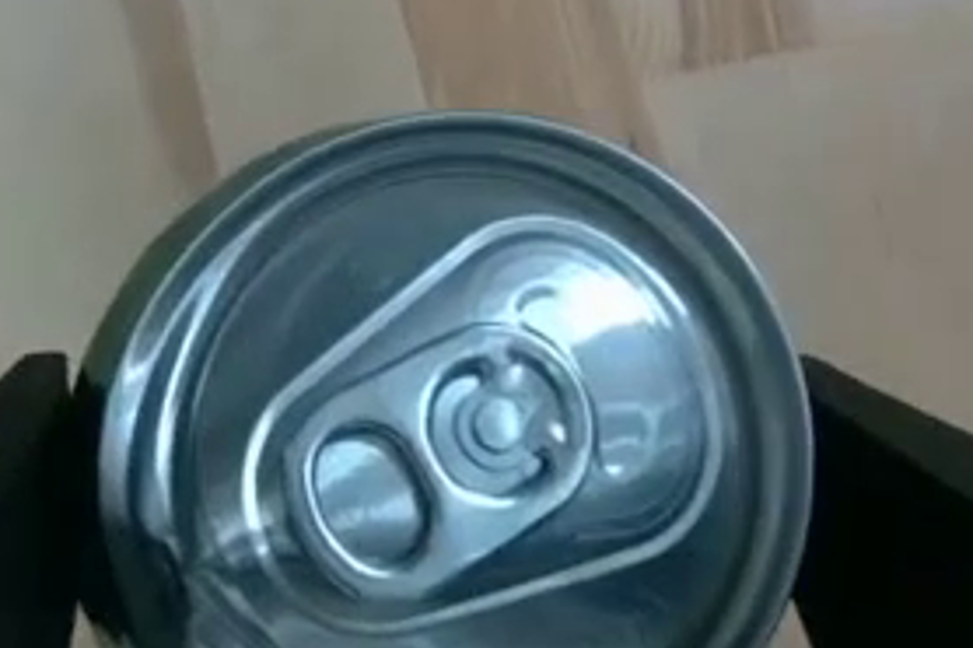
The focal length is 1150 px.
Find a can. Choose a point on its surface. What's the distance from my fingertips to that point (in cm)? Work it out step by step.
Where the fingertips would meet: at (466, 419), depth ≈ 10.9 cm
Can: at (442, 376), depth ≈ 8.8 cm
Forward = object depth − fingertip depth = 8.8 − 10.9 = -2.1 cm
Right of the fingertips ≈ -0.4 cm
Down from the fingertips ≈ -0.7 cm
Straight-line distance = √(forward² + right² + down²) = √((-2.1)² + (-0.4)² + (-0.7)²) = 2.2 cm
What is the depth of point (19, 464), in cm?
8.3
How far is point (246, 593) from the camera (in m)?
0.084
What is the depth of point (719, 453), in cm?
9.1
